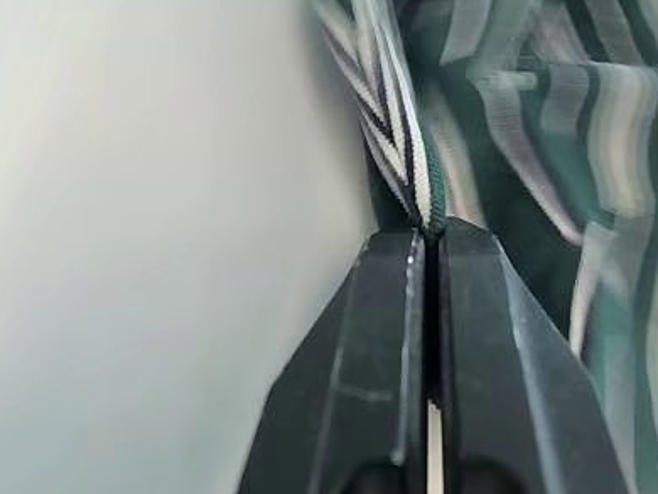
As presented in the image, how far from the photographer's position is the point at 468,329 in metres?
0.06

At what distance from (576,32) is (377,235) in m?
0.15

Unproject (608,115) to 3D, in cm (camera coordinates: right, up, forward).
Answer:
(8.5, 4.0, 14.4)

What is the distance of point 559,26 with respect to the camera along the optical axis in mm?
178

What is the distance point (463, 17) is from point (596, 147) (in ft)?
0.18

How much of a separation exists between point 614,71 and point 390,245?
0.390ft

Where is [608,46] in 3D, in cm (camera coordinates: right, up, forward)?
(10.3, 7.5, 17.3)

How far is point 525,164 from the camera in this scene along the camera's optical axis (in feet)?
0.41

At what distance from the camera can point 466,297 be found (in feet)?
0.22

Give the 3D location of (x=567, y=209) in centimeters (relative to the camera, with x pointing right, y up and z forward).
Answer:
(6.0, 0.9, 12.2)

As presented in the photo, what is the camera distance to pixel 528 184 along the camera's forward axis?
12.2cm

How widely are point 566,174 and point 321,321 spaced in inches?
3.61

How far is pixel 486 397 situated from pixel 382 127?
0.07 meters

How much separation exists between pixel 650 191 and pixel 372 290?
116mm

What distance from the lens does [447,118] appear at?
0.436ft

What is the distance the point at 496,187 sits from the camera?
124mm

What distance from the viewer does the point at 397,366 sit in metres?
0.06

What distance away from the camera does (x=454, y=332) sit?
63mm
